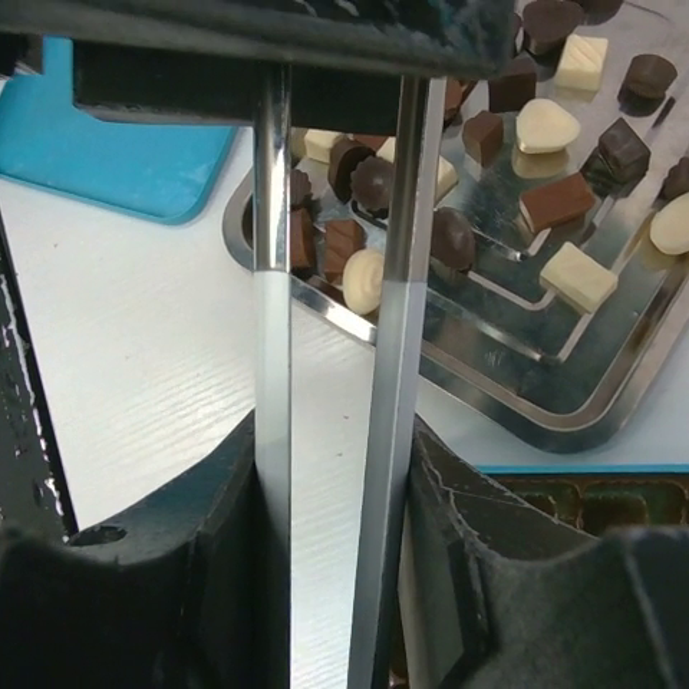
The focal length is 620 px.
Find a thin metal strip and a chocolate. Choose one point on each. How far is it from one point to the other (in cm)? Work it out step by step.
Thin metal strip: at (419, 118), depth ≈ 9.8 cm
Chocolate: at (559, 201), depth ≈ 33.7 cm
Offset in the image plane ≈ 11.5 cm
Depth offset = 33.7 - 9.8 = 23.9 cm
Total distance = √(offset in the image plane² + depth offset²) = √(11.5² + 23.9²) = 26.5 cm
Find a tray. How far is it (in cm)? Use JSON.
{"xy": [550, 369], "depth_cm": 33.1}
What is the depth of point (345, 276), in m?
0.345
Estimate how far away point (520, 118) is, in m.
0.350
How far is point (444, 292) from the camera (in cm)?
35.2
